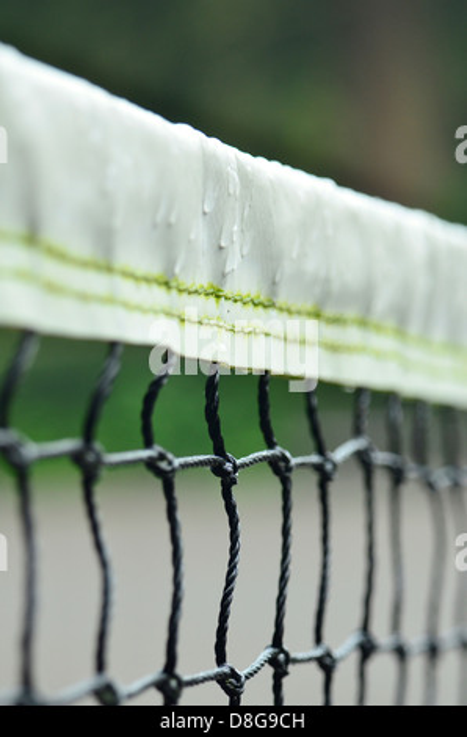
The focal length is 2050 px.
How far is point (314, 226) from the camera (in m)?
0.477
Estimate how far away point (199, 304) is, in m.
0.428
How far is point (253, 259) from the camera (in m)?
0.449
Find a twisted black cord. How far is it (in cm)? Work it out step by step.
Position in the image: (176, 537)
Opposite edges: (170, 355), (176, 703)
Apparent size = √((176 - 170)² + (703 - 355)²) = 348 px
Actual size ≈ 7.4 cm
Depth = focal length · actual size / apparent size = 2050 · 7.4 / 348 = 43.6 cm
